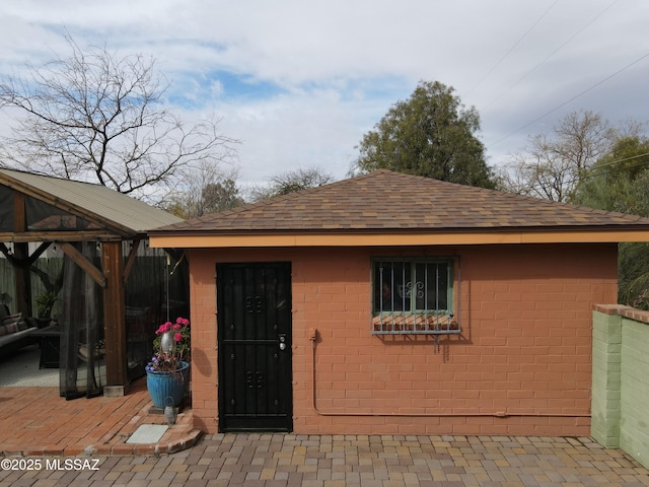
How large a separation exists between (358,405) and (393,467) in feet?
2.93

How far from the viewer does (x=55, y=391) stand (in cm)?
673

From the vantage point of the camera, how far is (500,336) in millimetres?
5148

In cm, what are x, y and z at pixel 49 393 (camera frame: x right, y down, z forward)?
(-419, 228, 666)

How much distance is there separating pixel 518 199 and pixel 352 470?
392 centimetres

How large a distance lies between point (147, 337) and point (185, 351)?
4.86 feet

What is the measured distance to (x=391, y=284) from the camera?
204 inches

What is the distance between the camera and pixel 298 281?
5184mm

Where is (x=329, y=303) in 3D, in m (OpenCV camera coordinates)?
(0.05, 0.72, 5.18)

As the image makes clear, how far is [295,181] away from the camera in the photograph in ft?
84.2

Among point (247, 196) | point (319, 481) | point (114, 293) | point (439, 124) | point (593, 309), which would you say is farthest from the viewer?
point (247, 196)

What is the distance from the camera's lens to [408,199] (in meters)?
5.83

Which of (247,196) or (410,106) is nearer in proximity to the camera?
(410,106)

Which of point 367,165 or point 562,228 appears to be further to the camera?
point 367,165

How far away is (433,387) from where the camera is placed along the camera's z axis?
5.18 meters

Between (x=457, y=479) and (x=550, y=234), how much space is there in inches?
107

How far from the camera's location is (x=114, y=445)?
4.79m

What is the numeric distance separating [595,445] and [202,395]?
178 inches

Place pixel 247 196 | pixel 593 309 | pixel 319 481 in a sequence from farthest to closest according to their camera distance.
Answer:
pixel 247 196
pixel 593 309
pixel 319 481

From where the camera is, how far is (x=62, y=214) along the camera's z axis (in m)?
6.25

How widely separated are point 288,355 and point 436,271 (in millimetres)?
2021

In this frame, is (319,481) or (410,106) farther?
(410,106)

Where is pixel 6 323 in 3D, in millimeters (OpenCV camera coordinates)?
(-6649, 1665, 9141)
